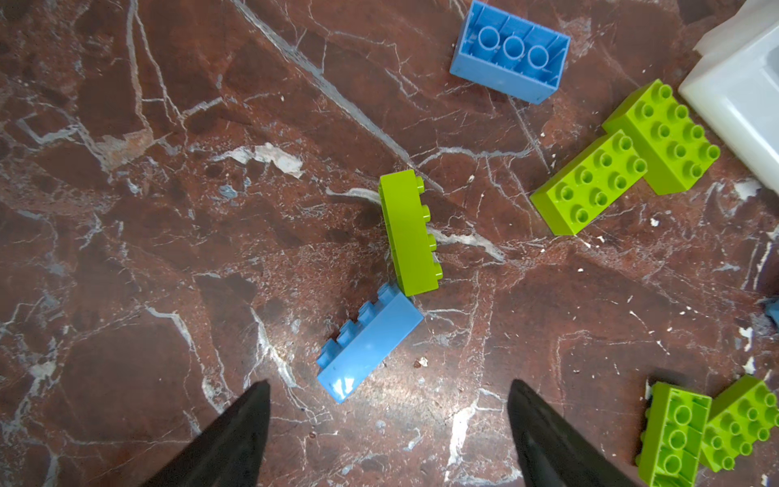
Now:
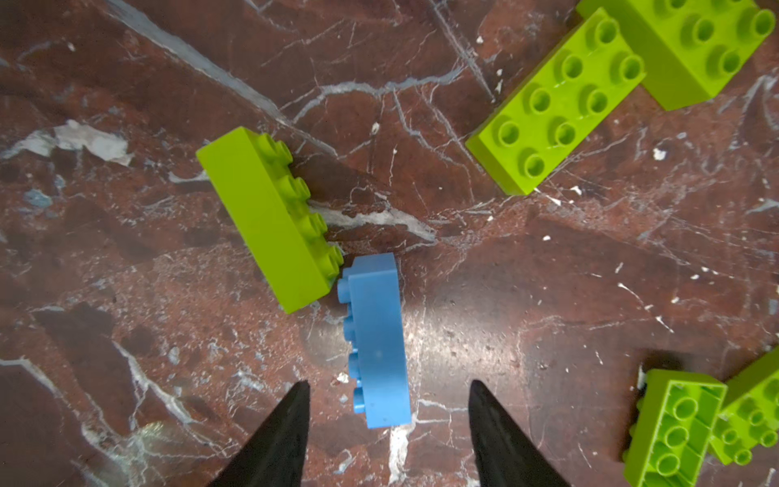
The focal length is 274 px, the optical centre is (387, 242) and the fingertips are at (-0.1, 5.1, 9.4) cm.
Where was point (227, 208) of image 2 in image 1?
[389, 219]
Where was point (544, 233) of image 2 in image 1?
[579, 266]
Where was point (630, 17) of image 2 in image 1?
[637, 137]
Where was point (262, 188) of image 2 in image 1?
[414, 209]
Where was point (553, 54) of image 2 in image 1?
[592, 150]
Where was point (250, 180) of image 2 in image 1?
[408, 203]
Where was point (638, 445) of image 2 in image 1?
[648, 449]
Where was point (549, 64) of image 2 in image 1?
[591, 156]
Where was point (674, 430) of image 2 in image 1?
[676, 433]
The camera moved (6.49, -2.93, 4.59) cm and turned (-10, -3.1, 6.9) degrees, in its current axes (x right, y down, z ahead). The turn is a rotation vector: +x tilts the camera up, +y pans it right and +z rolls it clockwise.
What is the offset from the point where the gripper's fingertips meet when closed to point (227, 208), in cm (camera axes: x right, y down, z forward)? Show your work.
Same point in image 1: (389, 219)
Lens distortion: small
With the camera's turn undone = (389, 219) rotated by (10, 3.1, -6.9) degrees = (398, 169)
Parallax in x = 398 - 227 = 171 px
Pixels from centre = 398 - 387 = 11 px
Depth = (focal length * move right - pixels from centre * move ahead) / parallax = (274 * 6.49 - 11 * 4.59) / 171 = (1778.26 - 50.49) / 171 = 1727.77 / 171 = 10.1 cm
Right of the camera = (x - centre x) * depth / focal length = (227 - 387) * 10.1 / 274 = -5.9 cm
Down from the camera = (y - centre y) * depth / focal length = (208 - 242) * 10.1 / 274 = -1.3 cm
Offset = (right, down, depth) - fingertips = (-5.9, -1.3, 10.1) - (-0.1, 5.1, 9.4) = (-5.8, -6.4, 0.7) cm
Between the fingers? no
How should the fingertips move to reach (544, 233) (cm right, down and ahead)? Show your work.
Same point in image 1: (579, 266)
Lens distortion: small
With the camera's turn undone = (579, 266) rotated by (10, 3.1, -6.9) degrees = (602, 193)
Parallax in x = 602 - 544 = 58 px
Pixels from centre = 602 - 387 = 215 px
Depth = (focal length * move right - pixels from centre * move ahead) / parallax = (274 * 6.49 - 215 * 4.59) / 58 = (1778.26 - 986.85) / 58 = 791.41 / 58 = 13.6 cm
Right of the camera = (x - centre x) * depth / focal length = (544 - 387) * 13.6 / 274 = 7.8 cm
Down from the camera = (y - centre y) * depth / focal length = (233 - 242) * 13.6 / 274 = -0.4 cm
Offset = (right, down, depth) - fingertips = (7.8, -0.4, 13.6) - (-0.1, 5.1, 9.4) = (7.9, -5.5, 4.2) cm
Between the fingers? no
